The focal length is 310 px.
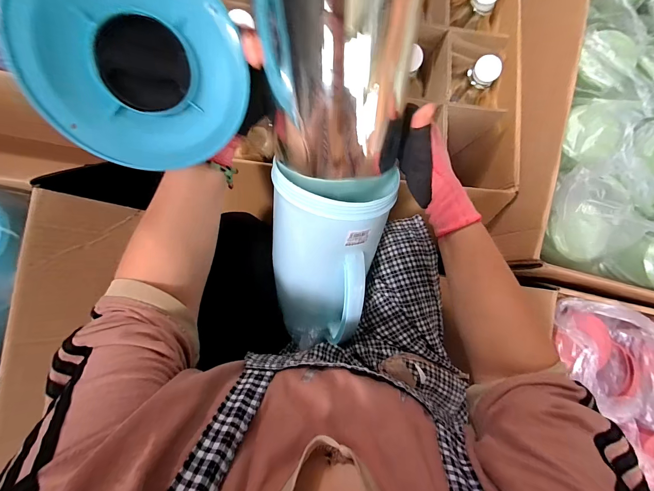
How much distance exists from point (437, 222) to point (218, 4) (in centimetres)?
28.2

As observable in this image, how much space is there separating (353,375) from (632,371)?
527 millimetres

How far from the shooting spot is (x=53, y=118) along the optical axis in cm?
21.6

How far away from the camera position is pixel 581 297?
0.480 m

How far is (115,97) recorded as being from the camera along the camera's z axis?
9.32 inches

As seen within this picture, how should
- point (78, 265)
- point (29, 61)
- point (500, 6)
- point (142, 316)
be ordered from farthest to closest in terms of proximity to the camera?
point (500, 6)
point (78, 265)
point (142, 316)
point (29, 61)

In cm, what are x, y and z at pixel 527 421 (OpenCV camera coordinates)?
(15.4, 13.6, 23.6)

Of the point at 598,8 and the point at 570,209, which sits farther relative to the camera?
the point at 598,8

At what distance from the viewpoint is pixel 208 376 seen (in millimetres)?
263

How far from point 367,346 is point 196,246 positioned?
0.264 metres

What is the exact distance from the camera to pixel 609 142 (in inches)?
20.04

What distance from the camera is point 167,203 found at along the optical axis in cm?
30.7

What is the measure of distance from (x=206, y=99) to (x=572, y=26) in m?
0.653

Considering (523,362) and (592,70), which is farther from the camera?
(592,70)

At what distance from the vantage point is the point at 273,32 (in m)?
0.241

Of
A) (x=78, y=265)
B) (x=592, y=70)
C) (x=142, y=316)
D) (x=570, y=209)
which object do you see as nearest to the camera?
(x=142, y=316)

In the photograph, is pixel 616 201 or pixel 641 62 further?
pixel 641 62

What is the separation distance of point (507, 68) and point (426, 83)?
0.505ft

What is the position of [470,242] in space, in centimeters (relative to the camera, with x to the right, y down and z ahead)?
(15.1, -0.4, 32.2)

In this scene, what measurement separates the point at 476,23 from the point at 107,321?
2.583 feet

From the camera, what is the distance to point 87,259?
442 mm

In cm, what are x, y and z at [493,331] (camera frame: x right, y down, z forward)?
(16.8, 8.7, 31.0)

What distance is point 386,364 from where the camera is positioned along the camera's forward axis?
16.39 inches
